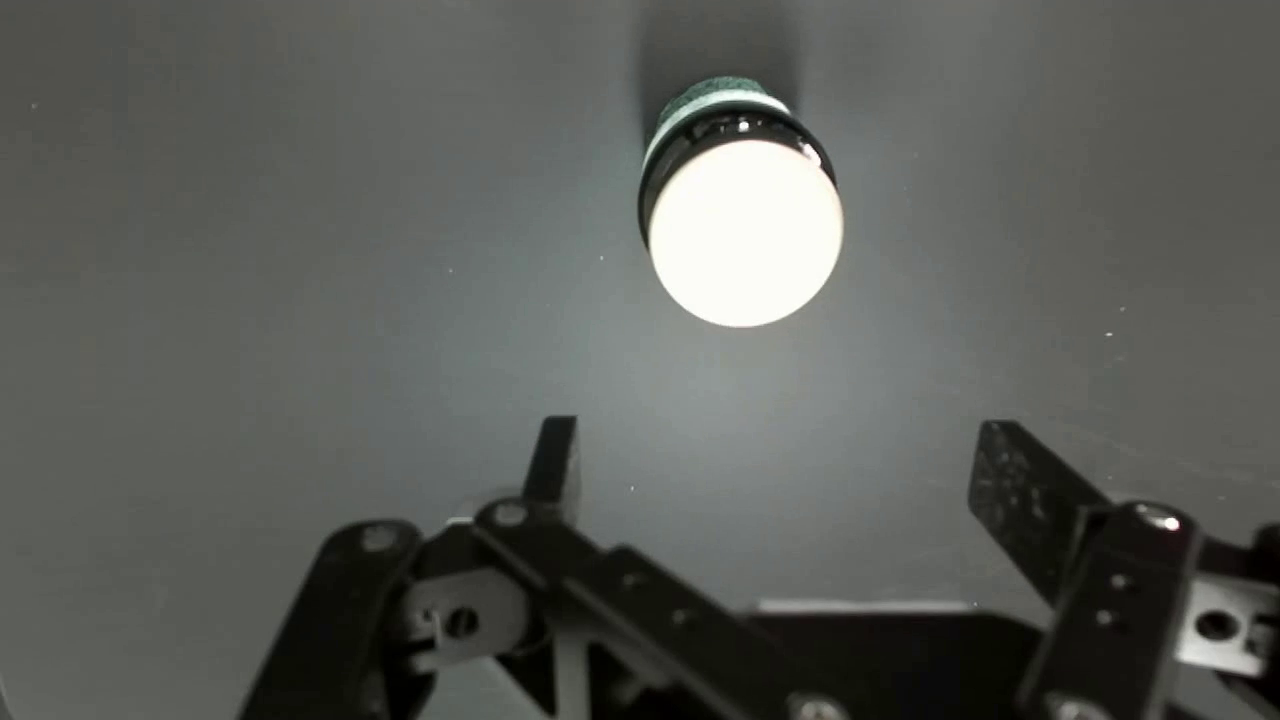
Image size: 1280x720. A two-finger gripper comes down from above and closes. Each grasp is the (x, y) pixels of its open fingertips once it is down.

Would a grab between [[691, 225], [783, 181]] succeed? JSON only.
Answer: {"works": false, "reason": "too_narrow"}

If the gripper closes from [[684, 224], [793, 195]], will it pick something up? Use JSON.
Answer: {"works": false, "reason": "too_narrow"}

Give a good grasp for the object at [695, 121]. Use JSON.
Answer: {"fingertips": [[622, 238], [857, 166]]}

